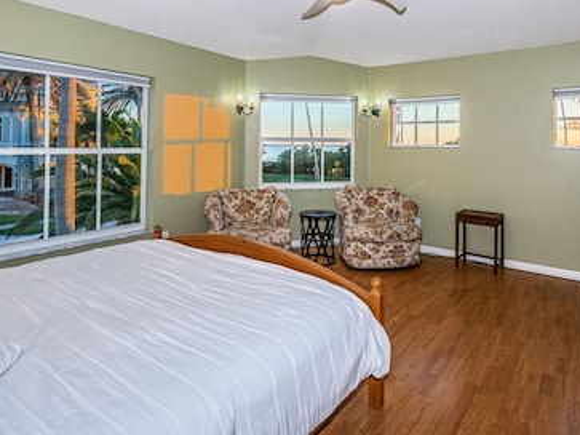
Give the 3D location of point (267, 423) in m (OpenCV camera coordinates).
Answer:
(-0.06, 0.65, 1.40)

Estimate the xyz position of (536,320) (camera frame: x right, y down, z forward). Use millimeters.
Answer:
(2025, 827, 3275)

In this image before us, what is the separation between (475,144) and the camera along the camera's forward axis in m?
4.79

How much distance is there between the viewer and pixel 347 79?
5.43m

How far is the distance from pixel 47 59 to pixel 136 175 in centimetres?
136

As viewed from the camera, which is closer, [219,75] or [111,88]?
[111,88]

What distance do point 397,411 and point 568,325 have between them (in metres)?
1.90

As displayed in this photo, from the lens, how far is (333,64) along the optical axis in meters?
5.33

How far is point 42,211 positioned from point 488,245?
4774 millimetres

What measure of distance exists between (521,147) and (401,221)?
5.39ft

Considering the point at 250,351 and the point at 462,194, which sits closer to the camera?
the point at 250,351

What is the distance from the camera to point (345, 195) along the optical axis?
5205mm

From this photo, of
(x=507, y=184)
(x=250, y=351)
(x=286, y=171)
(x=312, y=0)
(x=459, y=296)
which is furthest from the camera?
(x=286, y=171)

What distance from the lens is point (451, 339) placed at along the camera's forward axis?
2.99 metres

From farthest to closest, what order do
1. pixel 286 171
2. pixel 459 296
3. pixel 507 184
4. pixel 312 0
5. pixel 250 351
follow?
pixel 286 171, pixel 507 184, pixel 459 296, pixel 312 0, pixel 250 351

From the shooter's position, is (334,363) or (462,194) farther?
(462,194)

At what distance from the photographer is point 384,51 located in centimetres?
465

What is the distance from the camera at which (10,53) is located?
3.22 m

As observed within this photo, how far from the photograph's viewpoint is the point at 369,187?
542cm

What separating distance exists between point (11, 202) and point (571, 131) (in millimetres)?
5551

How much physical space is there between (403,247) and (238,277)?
2932mm

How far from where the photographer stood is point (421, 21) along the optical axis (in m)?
3.51

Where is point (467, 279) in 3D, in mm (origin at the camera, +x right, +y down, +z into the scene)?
(1933, 644, 4332)
